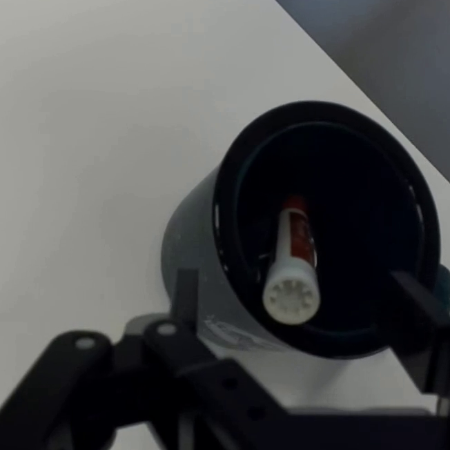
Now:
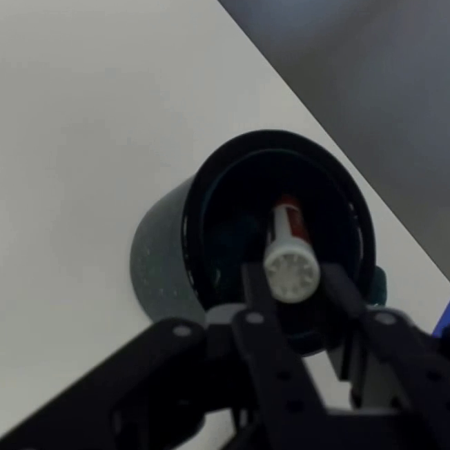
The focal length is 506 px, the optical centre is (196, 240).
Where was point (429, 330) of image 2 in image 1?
out of view
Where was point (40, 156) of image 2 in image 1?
[77, 147]
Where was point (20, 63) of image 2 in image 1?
[53, 53]
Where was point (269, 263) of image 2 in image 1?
moved
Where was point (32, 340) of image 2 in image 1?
hidden
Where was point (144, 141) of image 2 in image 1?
[186, 129]
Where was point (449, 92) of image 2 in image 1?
out of view
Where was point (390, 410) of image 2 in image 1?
on the gripper
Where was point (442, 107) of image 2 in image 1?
out of view
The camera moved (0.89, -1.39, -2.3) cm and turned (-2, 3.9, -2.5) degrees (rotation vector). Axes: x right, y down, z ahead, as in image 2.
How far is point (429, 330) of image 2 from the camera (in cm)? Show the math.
Same point in image 1: out of view, so can't triangulate
Estimated depth ≈ 37.4 cm
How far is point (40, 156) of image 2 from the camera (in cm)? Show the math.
Same point in image 1: (77, 147)
Lens distortion: small
Corrected for the turn = (77, 147) rotated by (2, -3.9, 2.5) degrees = (44, 121)
Disparity in y = 121 − 156 = -35 px
Pixels from centre = 121 − 240 = -119 px
Depth = (focal length × move down − pixels from centre × move ahead) ÷ disparity = (506 × (-1.39) − (-119) × (-2.3)) ÷ (-35) = (-703.34 − 273.7) ÷ (-35) = -977.04 ÷ (-35) = 27.9 cm
